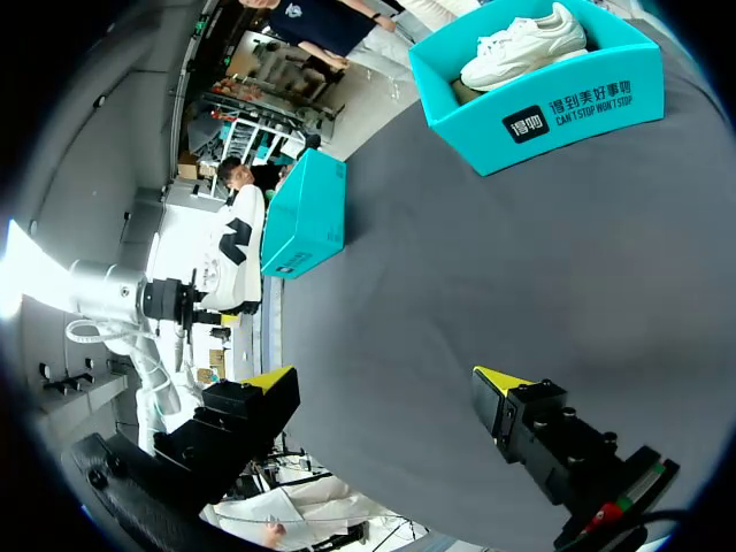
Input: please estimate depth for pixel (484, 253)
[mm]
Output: 331 millimeters
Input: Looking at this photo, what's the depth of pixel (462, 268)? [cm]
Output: 36 centimeters
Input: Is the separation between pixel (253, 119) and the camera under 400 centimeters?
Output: yes
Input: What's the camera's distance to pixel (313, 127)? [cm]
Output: 275 centimeters
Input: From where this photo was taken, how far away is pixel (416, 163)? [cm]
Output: 46 centimeters
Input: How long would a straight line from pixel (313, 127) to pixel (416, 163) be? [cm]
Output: 318 centimeters
